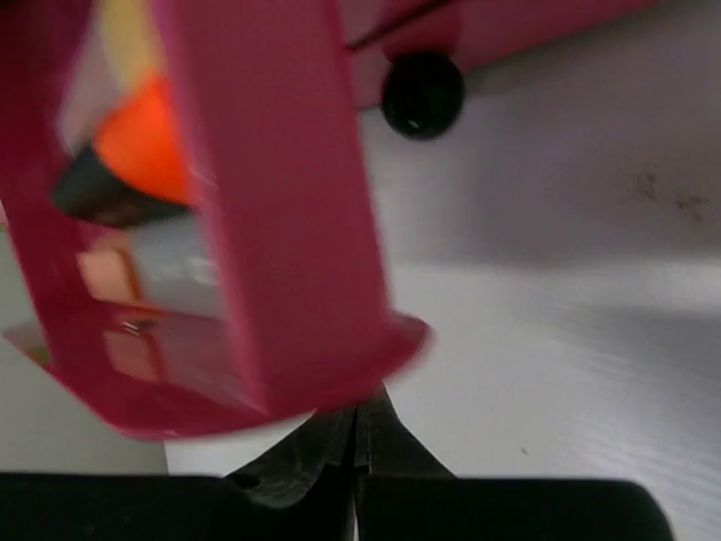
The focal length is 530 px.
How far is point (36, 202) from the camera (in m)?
0.180
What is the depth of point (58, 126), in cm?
17.5
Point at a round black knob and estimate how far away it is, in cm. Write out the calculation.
Pixel: (422, 90)
Edges: (422, 53), (422, 138)
Span in pixels = 138 − 53 = 85 px
Actual span ≈ 2.8 cm
Distance = focal length × actual span ÷ span in pixels = 530 × 2.8 ÷ 85 = 17.5 cm
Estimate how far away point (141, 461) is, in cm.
66.2
